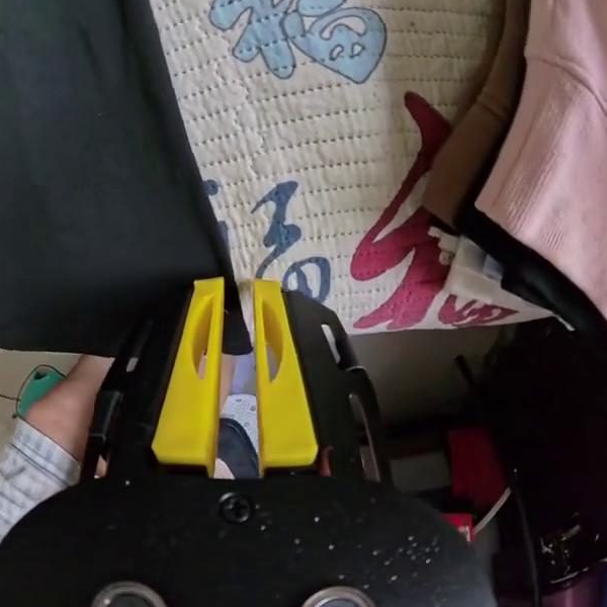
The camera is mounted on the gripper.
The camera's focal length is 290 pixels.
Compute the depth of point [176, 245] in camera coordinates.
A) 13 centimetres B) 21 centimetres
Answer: B)
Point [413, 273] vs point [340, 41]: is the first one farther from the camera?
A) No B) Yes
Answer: B)
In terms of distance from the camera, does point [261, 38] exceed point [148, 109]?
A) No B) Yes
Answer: A)
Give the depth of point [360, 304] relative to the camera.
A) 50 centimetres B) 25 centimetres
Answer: B)
